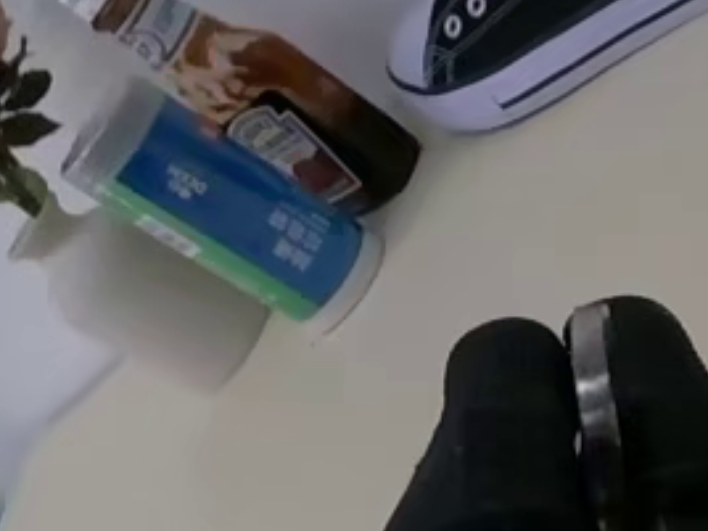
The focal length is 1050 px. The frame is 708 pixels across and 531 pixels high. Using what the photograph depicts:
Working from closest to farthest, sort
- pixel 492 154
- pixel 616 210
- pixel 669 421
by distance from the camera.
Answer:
1. pixel 669 421
2. pixel 616 210
3. pixel 492 154

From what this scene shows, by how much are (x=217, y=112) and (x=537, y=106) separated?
0.170 metres

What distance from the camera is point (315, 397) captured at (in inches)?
19.99

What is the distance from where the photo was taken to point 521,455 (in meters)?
0.071

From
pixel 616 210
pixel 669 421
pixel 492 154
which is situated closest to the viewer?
pixel 669 421

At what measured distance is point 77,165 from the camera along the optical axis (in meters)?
0.484

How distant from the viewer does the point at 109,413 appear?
0.772 meters

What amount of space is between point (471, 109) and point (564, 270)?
0.131 m

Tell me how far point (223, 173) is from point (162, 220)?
0.036m

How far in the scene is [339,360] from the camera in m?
0.508

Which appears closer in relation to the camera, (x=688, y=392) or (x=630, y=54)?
(x=688, y=392)

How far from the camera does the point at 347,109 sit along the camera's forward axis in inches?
21.26

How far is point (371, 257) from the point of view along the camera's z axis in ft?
1.736

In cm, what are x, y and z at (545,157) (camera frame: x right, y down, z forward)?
(8.3, -4.6, 44.5)

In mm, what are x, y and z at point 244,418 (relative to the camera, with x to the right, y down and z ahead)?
(-57, 82, 567)

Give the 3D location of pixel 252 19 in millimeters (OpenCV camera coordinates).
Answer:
(-58, -144, 626)

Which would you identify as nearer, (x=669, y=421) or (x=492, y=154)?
(x=669, y=421)

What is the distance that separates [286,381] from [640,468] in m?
0.483

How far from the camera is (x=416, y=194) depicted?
543 mm

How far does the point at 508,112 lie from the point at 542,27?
0.048 m

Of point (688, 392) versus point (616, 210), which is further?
point (616, 210)

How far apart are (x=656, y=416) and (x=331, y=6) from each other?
1.849ft

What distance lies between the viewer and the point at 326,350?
0.529m
